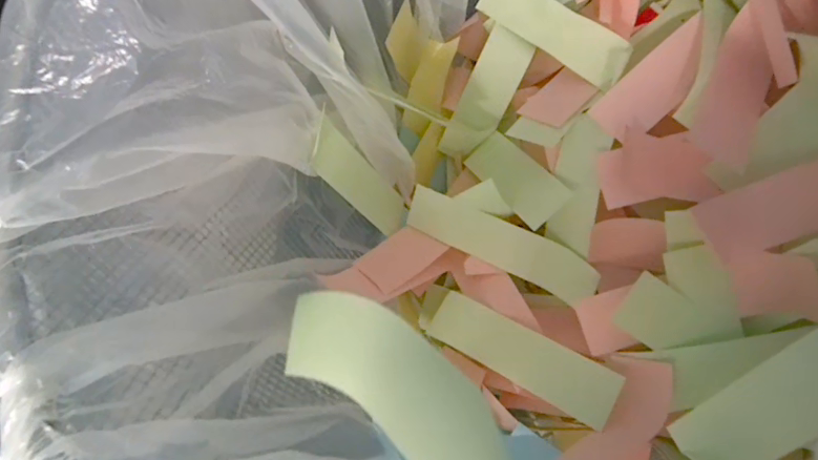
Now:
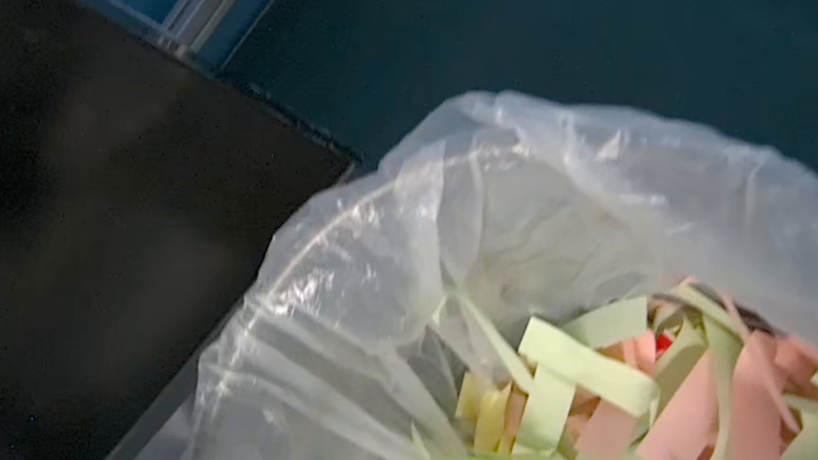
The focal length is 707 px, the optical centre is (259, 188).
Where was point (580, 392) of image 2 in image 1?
[538, 58]
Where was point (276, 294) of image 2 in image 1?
out of view
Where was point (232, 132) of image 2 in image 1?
out of view
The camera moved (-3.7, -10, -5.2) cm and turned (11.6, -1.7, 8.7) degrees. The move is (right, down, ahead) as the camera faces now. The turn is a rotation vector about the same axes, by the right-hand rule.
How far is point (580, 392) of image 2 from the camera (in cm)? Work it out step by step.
Match in image 1: (538, 58)
Lens distortion: small, but non-square pixels can throw off triangulation
Depth ≈ 35.1 cm
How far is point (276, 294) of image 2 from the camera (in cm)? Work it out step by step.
Match in image 1: out of view, so can't triangulate
Depth ≈ 25.2 cm
